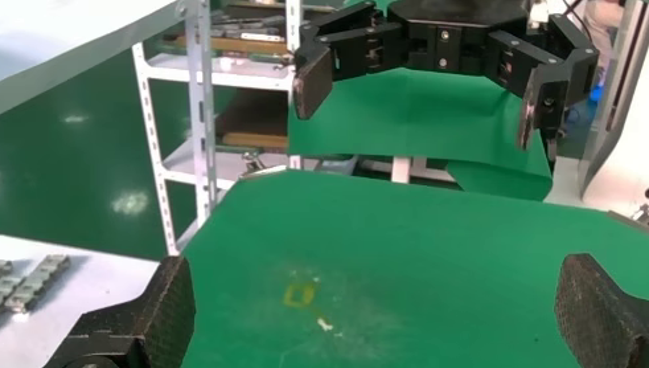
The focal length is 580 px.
Work out which of point (249, 287) and point (640, 122) is closer to the camera.
Point (249, 287)

How far do you reckon point (279, 122) is from point (640, 68)?
106 cm

Point (279, 122) — depth?
170 cm

How far into the scene is point (640, 68), counting from the camera?
169 cm

